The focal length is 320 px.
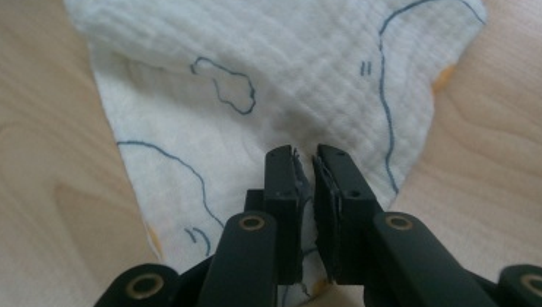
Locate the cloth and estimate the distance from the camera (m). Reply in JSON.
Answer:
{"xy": [275, 59], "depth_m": 0.118}

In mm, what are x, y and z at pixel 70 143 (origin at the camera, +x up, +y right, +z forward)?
(4, -81, 130)

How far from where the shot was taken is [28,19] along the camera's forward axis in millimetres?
160

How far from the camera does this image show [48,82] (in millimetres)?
143

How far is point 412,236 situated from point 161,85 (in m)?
0.104

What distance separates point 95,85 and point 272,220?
0.351 feet

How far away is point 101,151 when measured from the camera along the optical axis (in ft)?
0.418

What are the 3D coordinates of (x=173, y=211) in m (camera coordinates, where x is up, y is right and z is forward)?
(-0.017, -0.030, 0.097)

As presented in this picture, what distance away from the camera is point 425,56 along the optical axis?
0.397ft

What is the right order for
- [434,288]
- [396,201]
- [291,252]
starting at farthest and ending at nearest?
1. [396,201]
2. [291,252]
3. [434,288]

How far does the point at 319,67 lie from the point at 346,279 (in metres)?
0.075

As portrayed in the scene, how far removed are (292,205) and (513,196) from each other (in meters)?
0.086

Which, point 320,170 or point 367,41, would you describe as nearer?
point 320,170

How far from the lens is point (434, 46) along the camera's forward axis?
0.405 feet

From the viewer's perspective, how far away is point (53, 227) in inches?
4.61

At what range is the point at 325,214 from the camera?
0.273 ft

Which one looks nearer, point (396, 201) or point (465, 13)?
point (396, 201)

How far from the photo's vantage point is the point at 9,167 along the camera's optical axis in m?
0.128
